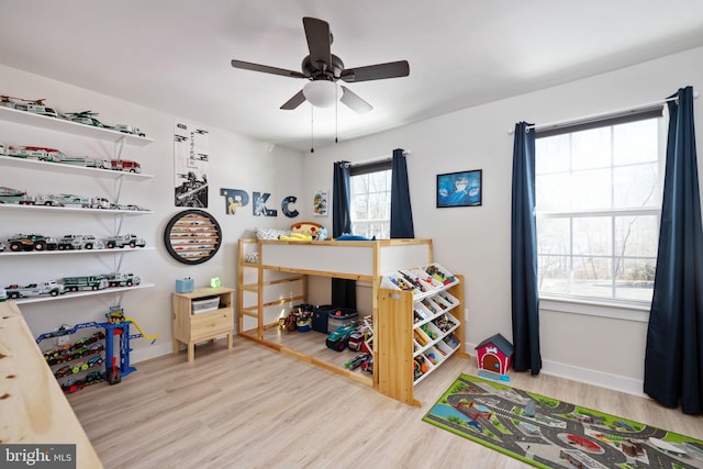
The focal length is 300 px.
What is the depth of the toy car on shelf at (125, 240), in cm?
277.0
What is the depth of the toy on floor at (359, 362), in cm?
286.5
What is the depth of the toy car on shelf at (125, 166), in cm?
276.4
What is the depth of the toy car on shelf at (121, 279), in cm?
273.6
